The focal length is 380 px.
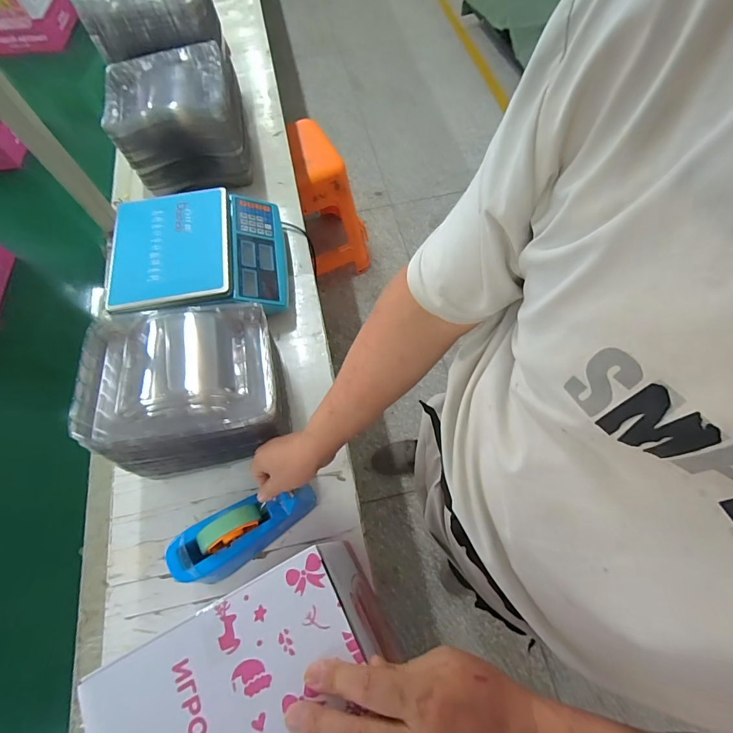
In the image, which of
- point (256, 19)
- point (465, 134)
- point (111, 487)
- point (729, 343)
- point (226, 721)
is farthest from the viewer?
point (465, 134)

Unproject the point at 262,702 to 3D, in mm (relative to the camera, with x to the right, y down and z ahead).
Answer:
(-76, 245, 276)

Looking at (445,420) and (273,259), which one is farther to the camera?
(273,259)

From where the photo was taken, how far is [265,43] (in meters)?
1.138

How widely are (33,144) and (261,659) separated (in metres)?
0.873

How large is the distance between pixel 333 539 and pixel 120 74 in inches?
40.46

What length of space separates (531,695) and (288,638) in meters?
0.183

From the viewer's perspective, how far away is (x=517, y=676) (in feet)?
3.404

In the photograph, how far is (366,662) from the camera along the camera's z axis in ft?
0.926

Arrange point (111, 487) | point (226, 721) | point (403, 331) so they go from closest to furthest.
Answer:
1. point (226, 721)
2. point (403, 331)
3. point (111, 487)

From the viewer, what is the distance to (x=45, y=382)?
0.860m

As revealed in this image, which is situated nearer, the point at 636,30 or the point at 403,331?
the point at 636,30

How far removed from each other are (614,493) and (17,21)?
1871mm

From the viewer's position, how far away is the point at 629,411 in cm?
18.5

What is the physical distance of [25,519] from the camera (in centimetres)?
74.5

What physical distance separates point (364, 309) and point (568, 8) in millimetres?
1406

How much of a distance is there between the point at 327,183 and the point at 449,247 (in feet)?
3.505

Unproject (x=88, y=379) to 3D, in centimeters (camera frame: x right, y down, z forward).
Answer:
(-38.3, 1.7, 52.2)

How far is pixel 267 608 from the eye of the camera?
0.984ft

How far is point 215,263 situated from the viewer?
0.696 meters

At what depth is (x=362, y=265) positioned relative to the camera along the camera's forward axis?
1621 mm

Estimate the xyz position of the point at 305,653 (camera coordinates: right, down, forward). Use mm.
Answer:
(-47, 218, 288)

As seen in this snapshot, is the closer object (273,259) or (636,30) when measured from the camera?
(636,30)
